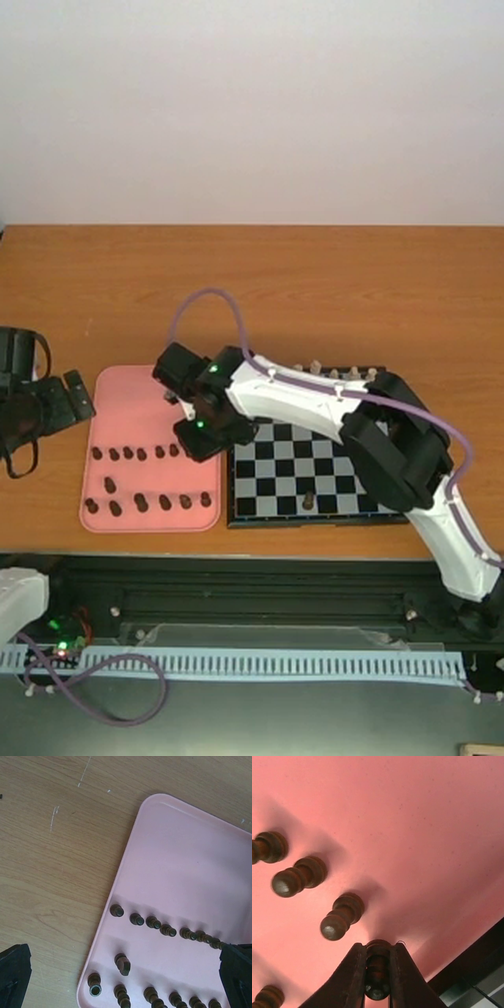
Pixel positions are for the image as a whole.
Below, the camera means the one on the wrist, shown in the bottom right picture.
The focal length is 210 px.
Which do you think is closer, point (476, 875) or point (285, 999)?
point (476, 875)

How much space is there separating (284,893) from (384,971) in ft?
0.169

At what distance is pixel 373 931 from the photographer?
108 mm

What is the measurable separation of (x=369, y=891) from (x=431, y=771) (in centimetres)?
5.9

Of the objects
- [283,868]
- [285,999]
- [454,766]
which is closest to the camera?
[454,766]

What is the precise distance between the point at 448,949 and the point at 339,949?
0.059 m

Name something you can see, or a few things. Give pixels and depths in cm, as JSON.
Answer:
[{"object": "tray", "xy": [429, 819], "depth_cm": 8.9}]

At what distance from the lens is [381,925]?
0.107m

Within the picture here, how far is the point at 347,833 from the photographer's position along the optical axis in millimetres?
96

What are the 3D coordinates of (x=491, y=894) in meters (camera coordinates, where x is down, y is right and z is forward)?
(0.006, 0.051, 0.092)

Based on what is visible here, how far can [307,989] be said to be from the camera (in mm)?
128

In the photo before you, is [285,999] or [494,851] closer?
[494,851]

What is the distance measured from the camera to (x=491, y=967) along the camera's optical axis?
0.298 feet

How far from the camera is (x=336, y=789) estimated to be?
9.2 centimetres

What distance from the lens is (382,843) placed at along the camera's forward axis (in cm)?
9.5

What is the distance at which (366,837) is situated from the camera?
9.5cm

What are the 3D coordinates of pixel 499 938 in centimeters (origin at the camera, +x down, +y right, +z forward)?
(2.5, 5.3, 8.9)

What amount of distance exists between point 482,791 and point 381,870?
2.11 inches
